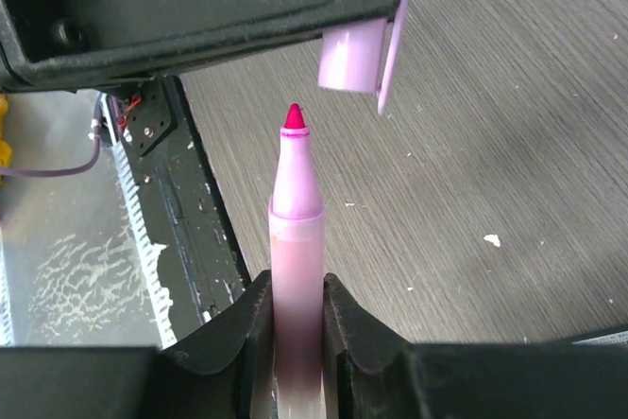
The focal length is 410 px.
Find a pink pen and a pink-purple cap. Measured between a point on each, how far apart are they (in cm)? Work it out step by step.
Pink pen: at (297, 203), depth ≈ 9.9 cm
Pink-purple cap: at (352, 44), depth ≈ 9.1 cm
Gap across the image ≈ 3.7 cm
Depth gap = 9.9 - 9.1 = 0.8 cm
Straight-line distance = sqrt(gap across the image^2 + depth gap^2) = sqrt(3.7^2 + 0.8^2) = 3.8 cm
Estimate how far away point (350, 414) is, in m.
0.076
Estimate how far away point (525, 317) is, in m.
0.240
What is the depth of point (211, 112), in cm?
41.9
